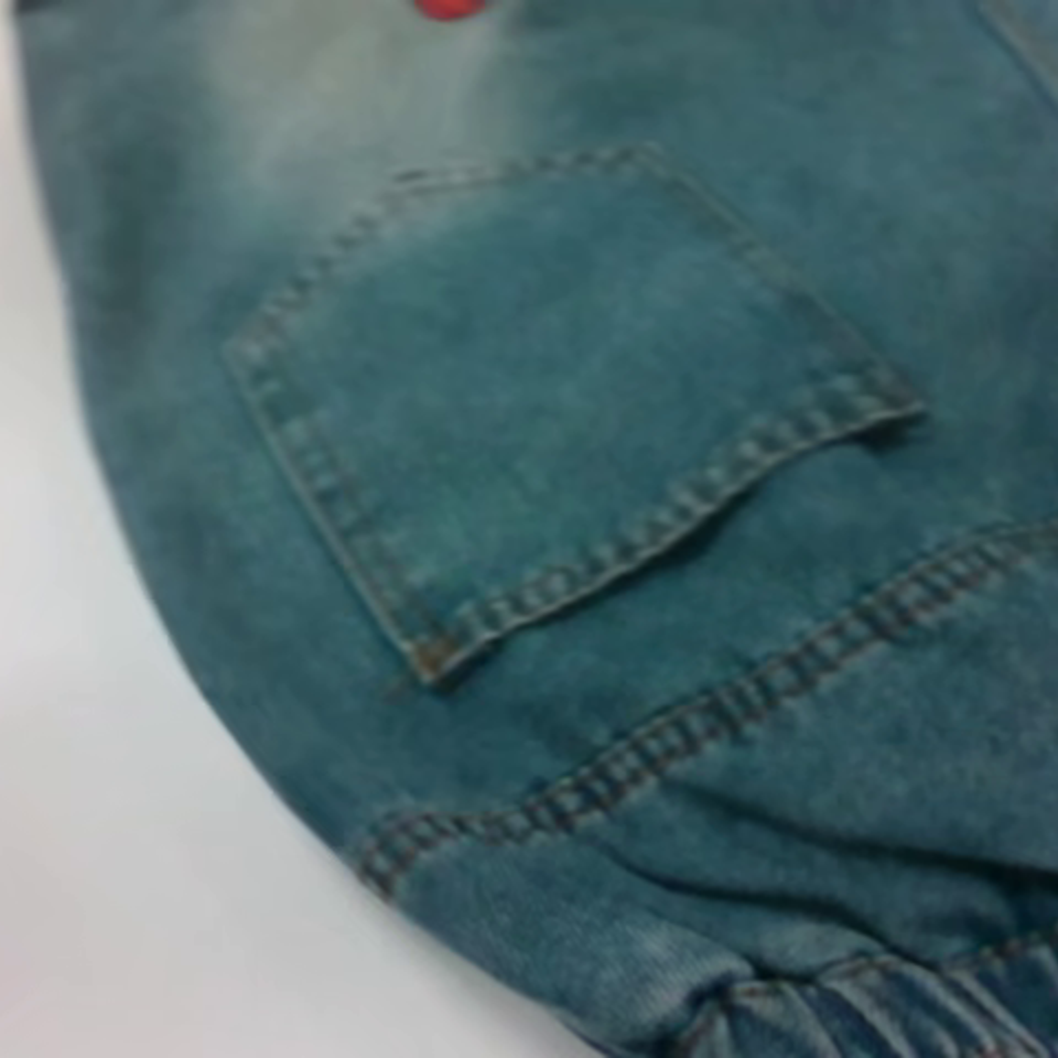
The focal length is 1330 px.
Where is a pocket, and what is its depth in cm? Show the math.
Pixel: (552, 397)
Endpoints: (301, 495), (755, 242)
Span in the image = √((755 - 301)² + (495 - 242)²) = 520 px
Physical span ≈ 12.8 cm
Distance = focal length × physical span / span in the image = 1330 × 12.8 / 520 = 32.7 cm
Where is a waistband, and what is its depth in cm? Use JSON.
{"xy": [970, 1003], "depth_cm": 21.8}
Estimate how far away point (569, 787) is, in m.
0.248
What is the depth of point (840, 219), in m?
0.332
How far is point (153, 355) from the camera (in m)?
0.353
